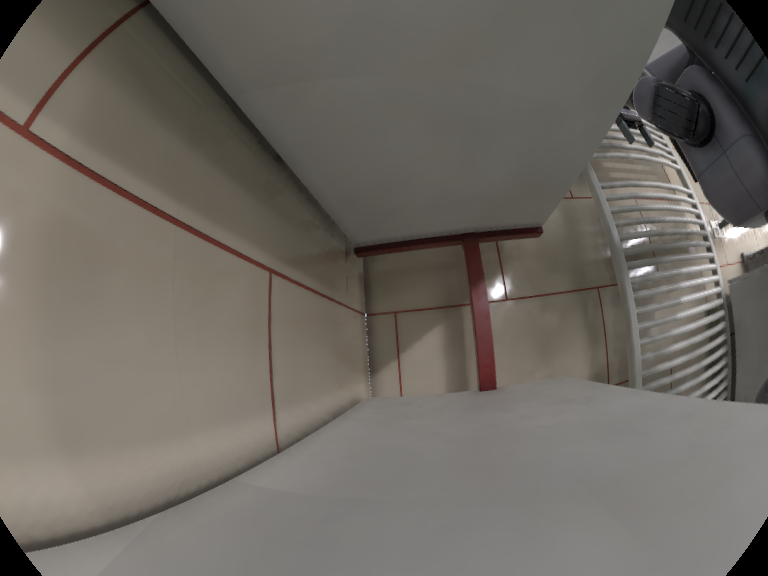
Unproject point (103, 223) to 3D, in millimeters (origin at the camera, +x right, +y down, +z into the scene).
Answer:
(-182, -42, 103)

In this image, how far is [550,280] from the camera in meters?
0.675

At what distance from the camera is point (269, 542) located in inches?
3.66

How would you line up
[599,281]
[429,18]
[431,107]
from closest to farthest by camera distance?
1. [429,18]
2. [431,107]
3. [599,281]

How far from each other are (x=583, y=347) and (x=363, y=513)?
758 millimetres

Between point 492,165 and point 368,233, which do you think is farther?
point 368,233

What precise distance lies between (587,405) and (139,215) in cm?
52.2

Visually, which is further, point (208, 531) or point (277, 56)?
point (277, 56)

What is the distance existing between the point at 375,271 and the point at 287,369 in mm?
494

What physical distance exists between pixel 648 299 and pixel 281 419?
104.9 centimetres

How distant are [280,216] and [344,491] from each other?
0.336m

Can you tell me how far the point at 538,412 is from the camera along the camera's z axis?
0.305 meters

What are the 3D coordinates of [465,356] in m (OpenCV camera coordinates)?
(0.218, 0.183, 0.682)

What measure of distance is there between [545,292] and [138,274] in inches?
32.69

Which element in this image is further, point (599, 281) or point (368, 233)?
point (599, 281)

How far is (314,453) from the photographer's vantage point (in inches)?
9.84

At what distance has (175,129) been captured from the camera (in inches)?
6.18

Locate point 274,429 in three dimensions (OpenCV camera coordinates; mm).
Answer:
(-130, 168, 271)

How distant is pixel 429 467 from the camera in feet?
0.667

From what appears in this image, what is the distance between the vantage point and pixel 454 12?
0.140 metres

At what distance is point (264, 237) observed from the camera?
12.10 inches

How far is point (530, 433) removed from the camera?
0.781 feet

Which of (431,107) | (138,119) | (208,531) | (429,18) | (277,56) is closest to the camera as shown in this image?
(208,531)
